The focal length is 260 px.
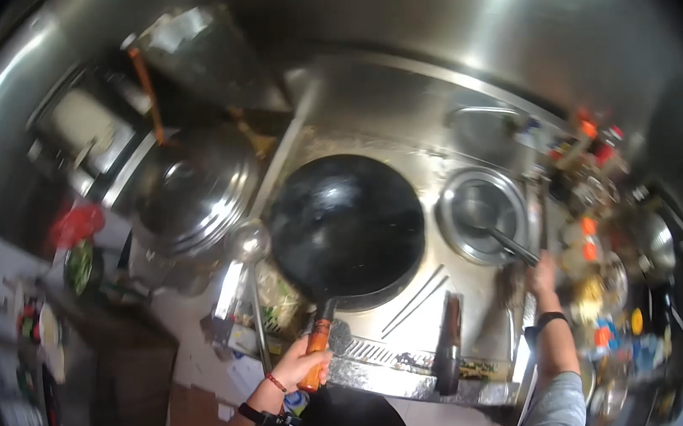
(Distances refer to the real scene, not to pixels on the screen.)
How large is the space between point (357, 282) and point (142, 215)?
0.841m

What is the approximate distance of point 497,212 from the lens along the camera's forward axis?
28.45 inches

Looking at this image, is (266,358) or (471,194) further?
(471,194)

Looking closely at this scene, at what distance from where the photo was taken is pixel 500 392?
0.478 metres

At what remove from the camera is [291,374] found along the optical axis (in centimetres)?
37.4

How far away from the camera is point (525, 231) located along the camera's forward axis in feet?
2.199

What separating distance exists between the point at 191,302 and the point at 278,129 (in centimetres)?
108.2

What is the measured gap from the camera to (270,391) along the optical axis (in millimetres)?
341

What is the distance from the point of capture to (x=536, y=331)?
1.202 feet

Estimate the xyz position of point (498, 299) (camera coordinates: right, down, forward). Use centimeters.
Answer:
(45.7, 24.6, 63.0)

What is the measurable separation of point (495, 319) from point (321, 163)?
65.7 cm

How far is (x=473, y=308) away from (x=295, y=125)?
784 mm

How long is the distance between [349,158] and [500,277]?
1.809 ft

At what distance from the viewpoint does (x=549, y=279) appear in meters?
0.414

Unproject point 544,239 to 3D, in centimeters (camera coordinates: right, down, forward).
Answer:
(62.0, 7.1, 62.0)

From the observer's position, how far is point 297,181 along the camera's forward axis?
25.37 inches

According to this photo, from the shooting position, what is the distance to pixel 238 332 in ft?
1.883

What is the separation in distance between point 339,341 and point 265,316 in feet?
0.672

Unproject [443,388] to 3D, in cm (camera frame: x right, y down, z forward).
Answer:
(24.8, 42.0, 49.2)
